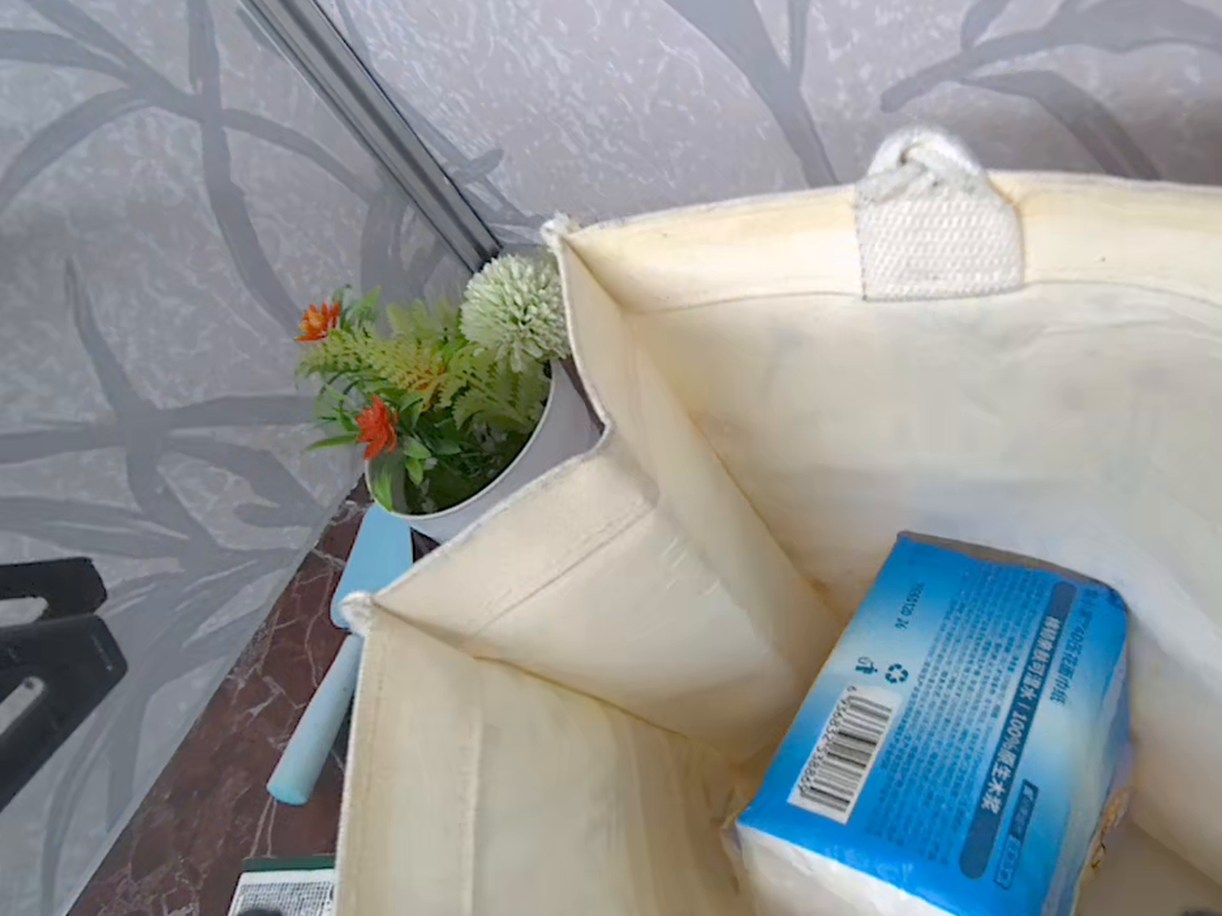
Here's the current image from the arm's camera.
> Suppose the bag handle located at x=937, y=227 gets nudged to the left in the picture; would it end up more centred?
Yes.
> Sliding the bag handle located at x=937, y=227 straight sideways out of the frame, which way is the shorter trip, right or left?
Right.
